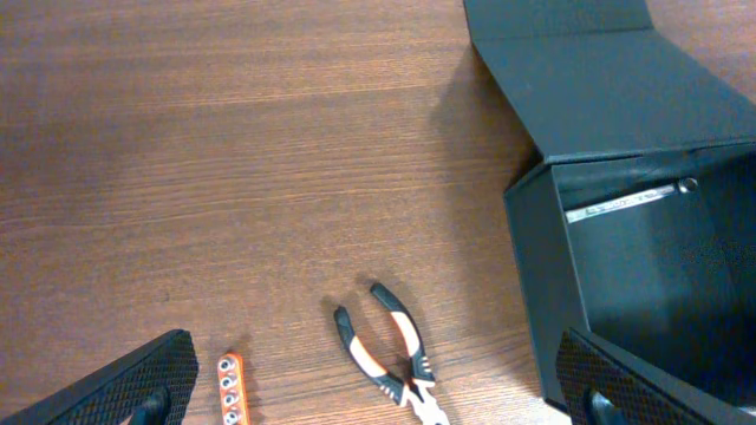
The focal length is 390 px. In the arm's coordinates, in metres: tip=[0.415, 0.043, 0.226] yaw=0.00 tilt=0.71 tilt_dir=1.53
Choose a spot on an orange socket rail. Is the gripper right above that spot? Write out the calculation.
Orange socket rail: pixel (229, 364)
Spot straight below the gripper: (366, 323)
Gap right in the image ≈ -0.105 m
Gap up in the image ≈ -0.032 m
Image right, in the arm's axes = (cos(yaw), sin(yaw)) = (cos(0.00), sin(0.00)) = (1.000, 0.000)
Image up, in the arm's axes = (-sin(yaw), cos(yaw)) = (0.000, 1.000)
Move = gap right × image right + gap up × image up = -0.105 × (1.000, 0.000) + (-0.032) × (0.000, 1.000) = (-0.105, -0.032) m
Target = tip + move = (0.415, 0.043) + (-0.105, -0.032) = (0.310, 0.011) m
Length of the move = √((-0.105)² + (-0.032)²) = 0.110 m
Lined up (within 0.02 m)? 0.110 ≥ 0.02, so no
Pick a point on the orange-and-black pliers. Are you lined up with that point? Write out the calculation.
Orange-and-black pliers: pixel (405, 391)
Spot straight below the gripper: (366, 323)
Gap right in the image ≈ 0.032 m
Gap up in the image ≈ -0.050 m
Image right, in the arm's axes = (cos(yaw), sin(yaw)) = (cos(0.00), sin(0.00)) = (1.000, 0.000)
Image up, in the arm's axes = (-sin(yaw), cos(yaw)) = (0.000, 1.000)
Move = gap right × image right + gap up × image up = 0.032 × (1.000, 0.000) + (-0.050) × (0.000, 1.000) = (0.032, -0.050) m
Target = tip + move = (0.415, 0.043) + (0.032, -0.050) = (0.447, -0.007) m
Length of the move = √(0.032² + (-0.050)²) = 0.059 m
Lined up (within 0.02 m)? 0.059 ≥ 0.02, so no
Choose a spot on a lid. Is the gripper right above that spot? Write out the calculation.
Lid: pixel (616, 98)
Spot straight below the gripper: (366, 323)
Gap right in the image ≈ 0.211 m
Gap up in the image ≈ 0.190 m
Image right, in the arm's axes = (cos(yaw), sin(yaw)) = (cos(0.00), sin(0.00)) = (1.000, 0.000)
Image up, in the arm's axes = (-sin(yaw), cos(yaw)) = (0.000, 1.000)
Move = gap right × image right + gap up × image up = 0.211 × (1.000, 0.000) + 0.190 × (0.000, 1.000) = (0.211, 0.190) m
Target = tip + move = (0.415, 0.043) + (0.211, 0.190) = (0.626, 0.233) m
Length of the move = √(0.211² + 0.190²) = 0.284 m
Lined up (within 0.02 m)? 0.284 ≥ 0.02, so no
